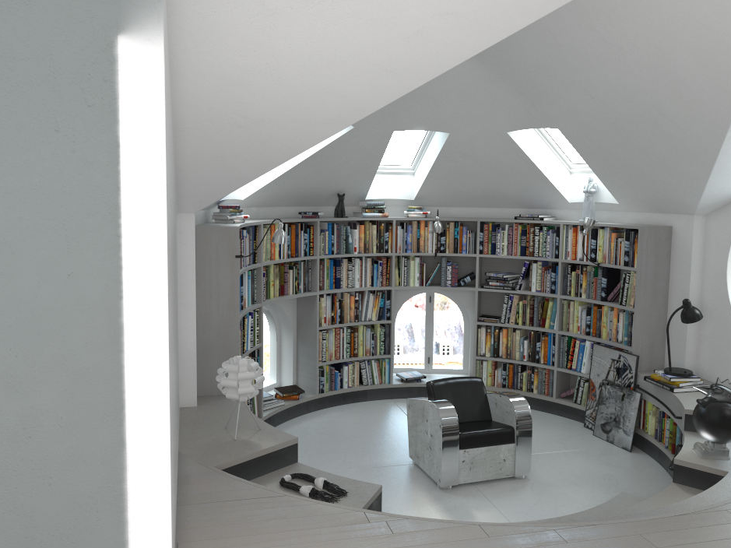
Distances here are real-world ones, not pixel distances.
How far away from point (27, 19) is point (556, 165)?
18.7ft

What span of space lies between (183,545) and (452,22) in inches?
108

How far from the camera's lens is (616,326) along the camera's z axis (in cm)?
681

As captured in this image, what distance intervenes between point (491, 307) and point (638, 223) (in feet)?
6.25

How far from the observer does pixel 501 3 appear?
10.0 ft

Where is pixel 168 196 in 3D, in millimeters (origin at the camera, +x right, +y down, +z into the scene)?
(-805, -317, 2799)

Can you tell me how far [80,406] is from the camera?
2.55 meters

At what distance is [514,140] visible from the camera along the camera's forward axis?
262 inches

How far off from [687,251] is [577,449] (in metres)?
2.06

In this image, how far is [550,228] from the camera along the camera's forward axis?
7.37m

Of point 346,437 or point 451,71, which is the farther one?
point 346,437

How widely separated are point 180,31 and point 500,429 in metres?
4.01

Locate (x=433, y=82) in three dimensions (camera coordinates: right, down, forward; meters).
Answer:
(0.59, -1.69, 6.04)

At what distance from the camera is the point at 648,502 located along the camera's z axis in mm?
4577

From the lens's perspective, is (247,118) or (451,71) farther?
(451,71)

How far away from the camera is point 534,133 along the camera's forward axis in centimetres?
684

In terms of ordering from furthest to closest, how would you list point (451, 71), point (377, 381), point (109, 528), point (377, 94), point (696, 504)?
point (377, 381), point (451, 71), point (696, 504), point (377, 94), point (109, 528)

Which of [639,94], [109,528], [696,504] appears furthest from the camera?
[639,94]

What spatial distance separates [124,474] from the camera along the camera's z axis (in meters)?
2.63

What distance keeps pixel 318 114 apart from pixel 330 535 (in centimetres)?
222

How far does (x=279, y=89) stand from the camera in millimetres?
3561

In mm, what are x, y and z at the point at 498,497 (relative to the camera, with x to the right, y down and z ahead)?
(1028, 1730, 5395)

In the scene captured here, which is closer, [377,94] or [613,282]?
[377,94]
